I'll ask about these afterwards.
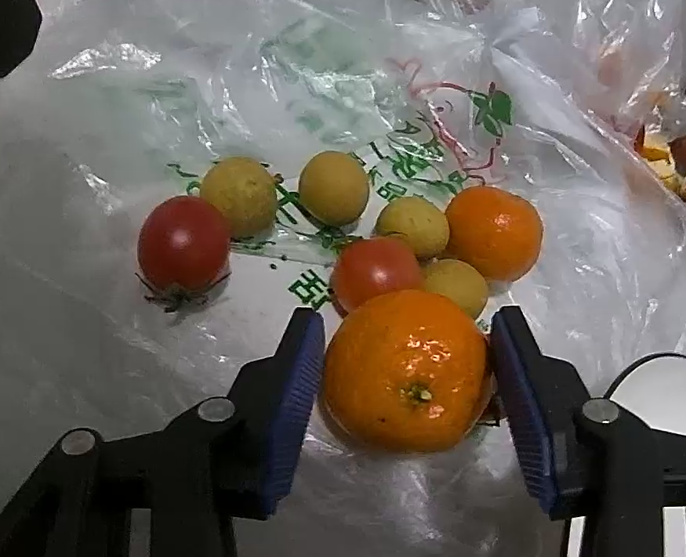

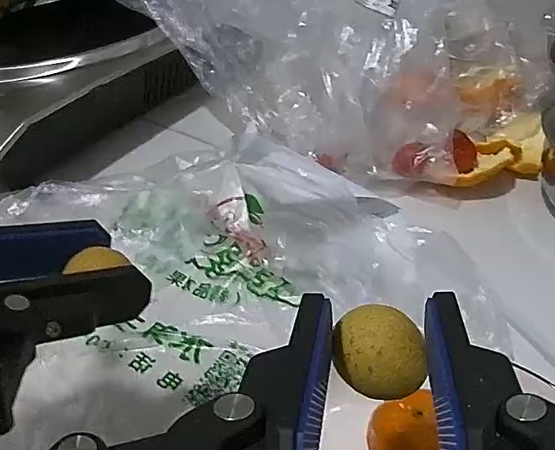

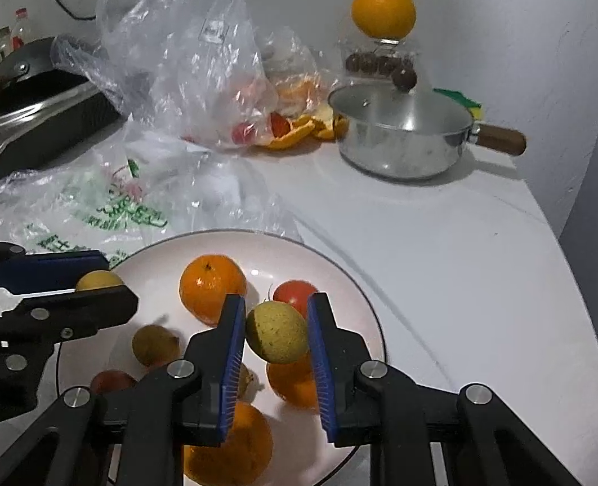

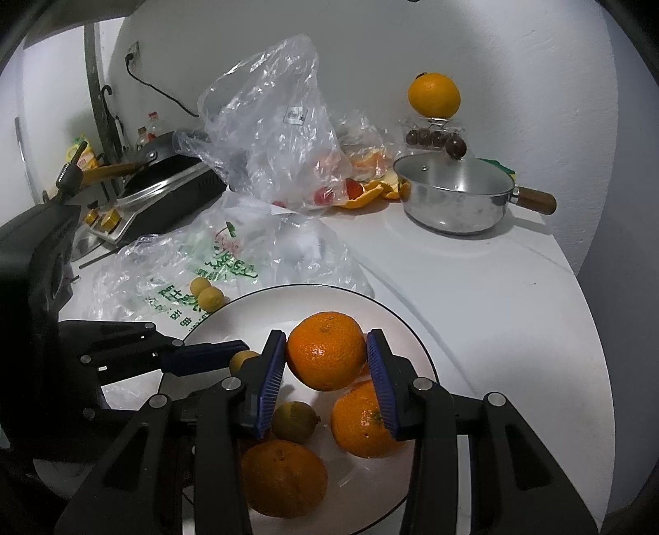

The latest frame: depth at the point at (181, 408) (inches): 2.6
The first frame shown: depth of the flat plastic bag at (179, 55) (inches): 7.2
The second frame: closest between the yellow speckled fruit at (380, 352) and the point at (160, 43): yellow speckled fruit at (380, 352)
